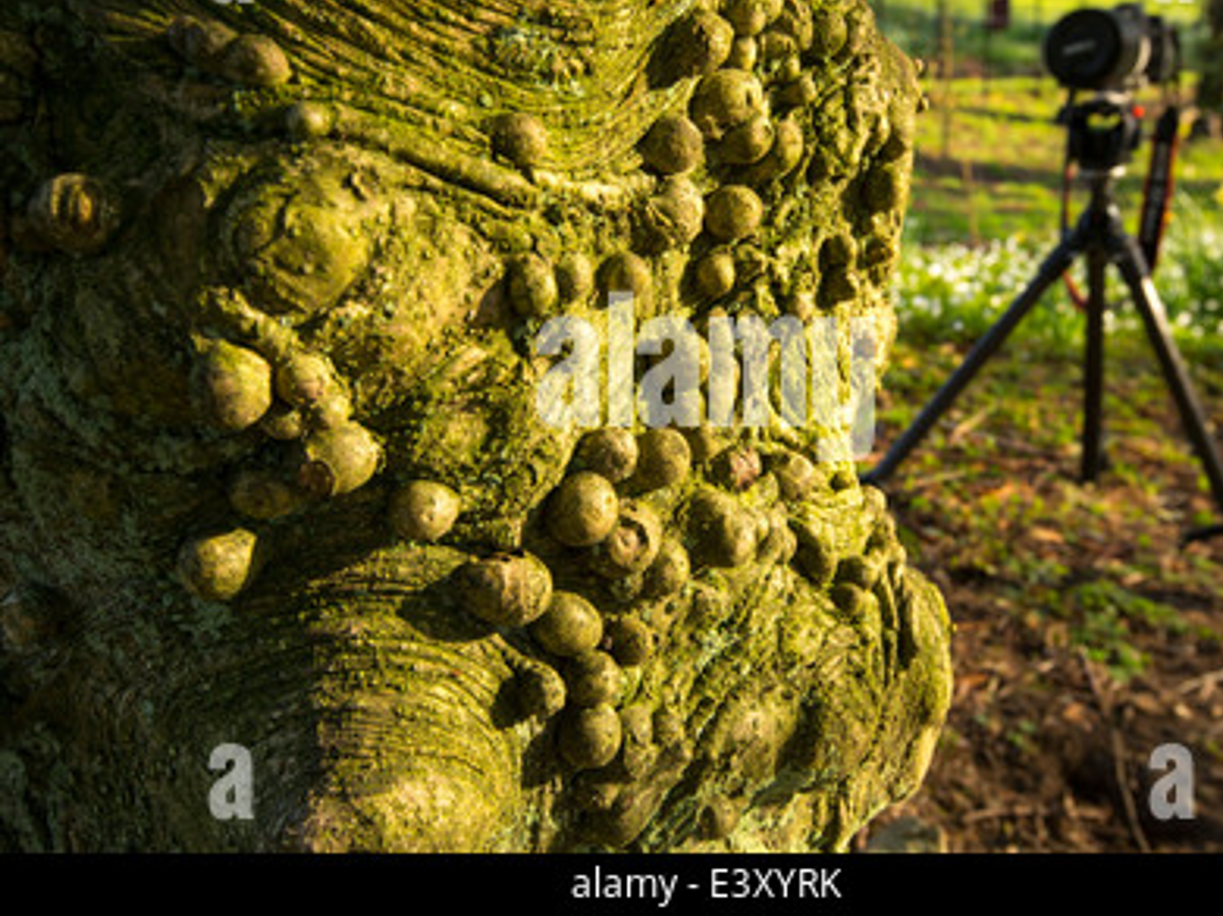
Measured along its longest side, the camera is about 17 centimeters.
